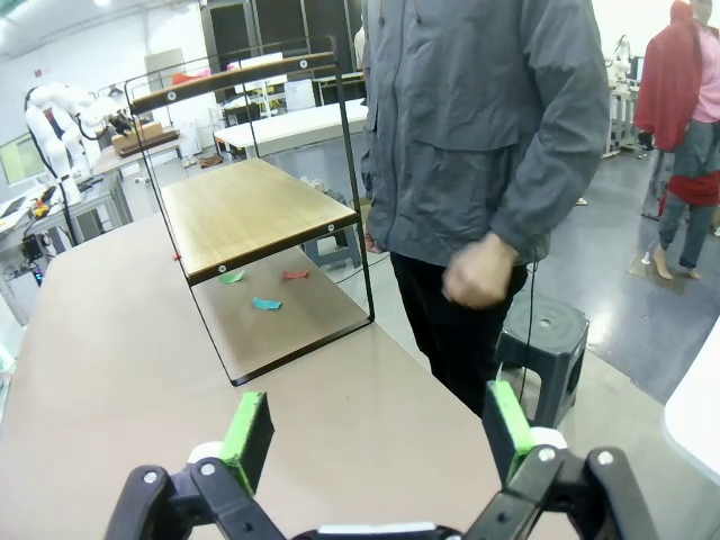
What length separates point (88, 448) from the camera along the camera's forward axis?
0.395 metres

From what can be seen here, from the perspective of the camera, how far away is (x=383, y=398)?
43.6 cm

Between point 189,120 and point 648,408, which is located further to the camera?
point 189,120

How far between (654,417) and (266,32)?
24.340 feet

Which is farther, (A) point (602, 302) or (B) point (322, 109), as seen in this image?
(B) point (322, 109)

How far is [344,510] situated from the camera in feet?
1.071

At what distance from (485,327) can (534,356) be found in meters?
0.433

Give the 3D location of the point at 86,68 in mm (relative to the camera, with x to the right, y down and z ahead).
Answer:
(-3767, -2951, 4112)

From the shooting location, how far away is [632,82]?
10.511 feet

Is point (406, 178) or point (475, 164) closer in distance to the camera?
point (475, 164)

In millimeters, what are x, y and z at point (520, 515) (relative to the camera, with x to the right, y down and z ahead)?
(35, 51, 73)

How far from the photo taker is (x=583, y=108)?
405 millimetres

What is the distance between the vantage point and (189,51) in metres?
5.106

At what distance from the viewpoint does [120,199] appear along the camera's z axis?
2.409m

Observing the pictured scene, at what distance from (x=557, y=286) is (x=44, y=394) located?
1.948m

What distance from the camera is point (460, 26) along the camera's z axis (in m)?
0.456

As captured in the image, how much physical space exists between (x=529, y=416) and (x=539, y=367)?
0.735 feet

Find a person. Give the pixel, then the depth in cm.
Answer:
(483, 124), 51.1 cm
